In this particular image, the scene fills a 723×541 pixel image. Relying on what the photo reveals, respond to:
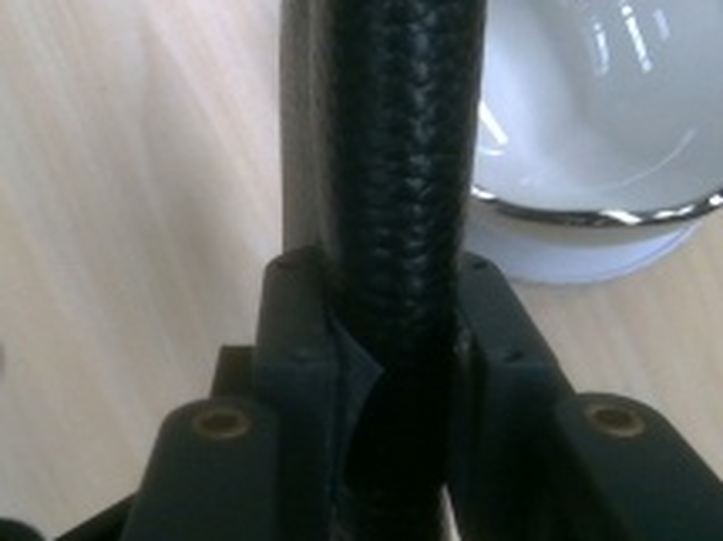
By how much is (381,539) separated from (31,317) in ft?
0.617

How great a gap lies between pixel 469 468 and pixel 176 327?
0.189 metres

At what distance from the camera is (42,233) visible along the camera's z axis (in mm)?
243

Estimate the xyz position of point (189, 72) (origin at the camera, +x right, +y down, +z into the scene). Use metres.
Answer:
(-0.062, -0.072, 0.258)

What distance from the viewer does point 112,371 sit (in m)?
0.247

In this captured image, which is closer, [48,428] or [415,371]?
[415,371]

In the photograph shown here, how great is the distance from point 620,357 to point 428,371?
230 millimetres

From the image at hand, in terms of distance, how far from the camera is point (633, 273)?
30.2 centimetres

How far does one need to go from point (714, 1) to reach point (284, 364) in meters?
0.211

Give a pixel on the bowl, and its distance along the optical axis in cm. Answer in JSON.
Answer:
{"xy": [674, 38], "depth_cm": 24.3}

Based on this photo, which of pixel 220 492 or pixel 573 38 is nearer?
pixel 220 492

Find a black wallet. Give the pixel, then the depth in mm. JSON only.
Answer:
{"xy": [381, 189], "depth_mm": 82}

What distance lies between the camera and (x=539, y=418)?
0.252 feet

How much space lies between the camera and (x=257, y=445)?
6.7 centimetres

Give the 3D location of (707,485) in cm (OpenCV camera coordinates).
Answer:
(2.9, 1.8, 6.3)

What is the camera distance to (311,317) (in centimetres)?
8.6

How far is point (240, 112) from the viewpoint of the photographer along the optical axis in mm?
263

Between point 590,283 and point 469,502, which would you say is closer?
point 469,502

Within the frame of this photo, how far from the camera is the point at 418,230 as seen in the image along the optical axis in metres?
0.083
